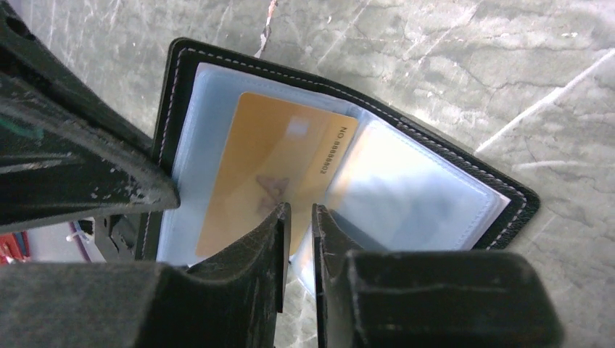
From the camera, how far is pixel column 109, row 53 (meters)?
0.298m.
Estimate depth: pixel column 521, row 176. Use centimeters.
10.9cm.
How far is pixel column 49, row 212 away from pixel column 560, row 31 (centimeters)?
18.8cm.
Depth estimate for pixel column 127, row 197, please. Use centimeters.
11.9cm.
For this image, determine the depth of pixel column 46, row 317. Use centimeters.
3.0cm.
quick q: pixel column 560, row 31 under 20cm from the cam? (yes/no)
Yes.
